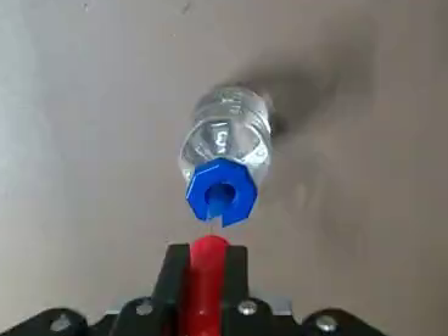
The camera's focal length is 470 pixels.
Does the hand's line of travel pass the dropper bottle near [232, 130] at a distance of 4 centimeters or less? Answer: yes
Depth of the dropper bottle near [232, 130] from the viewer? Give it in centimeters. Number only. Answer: 27.4
